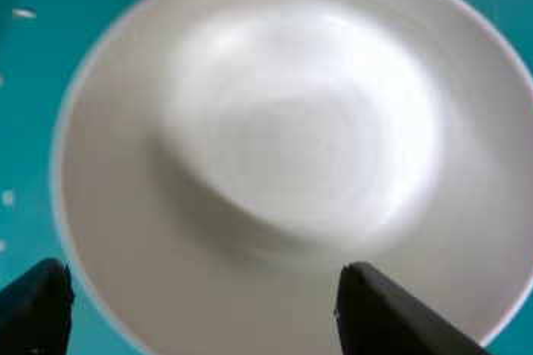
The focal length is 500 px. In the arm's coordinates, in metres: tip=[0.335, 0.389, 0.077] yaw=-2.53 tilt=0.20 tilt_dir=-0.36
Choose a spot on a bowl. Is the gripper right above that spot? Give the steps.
Bowl: at (303, 133)
Spot straight below the gripper: (228, 153)
Error right in the picture ≈ 0.024 m
Error up in the picture ≈ 0.008 m
Picture right, in the arm's axes = (cos(yaw), sin(yaw)) = (cos(-2.53), sin(-2.53)) = (-0.819, -0.574)
Picture up, in the arm's axes = (-sin(yaw), cos(yaw)) = (0.574, -0.819)
Move = error right × picture right + error up × picture up = 0.024 × (-0.819, -0.574) + 0.008 × (0.574, -0.819) = (-0.015, -0.020) m
Target = tip + move = (0.335, 0.389) + (-0.015, -0.020) = (0.320, 0.369) m
Length of the move = √((-0.015)² + (-0.020)²) = 0.025 m
Lined up (within 0.02 m)? 0.025 ≥ 0.02, so no
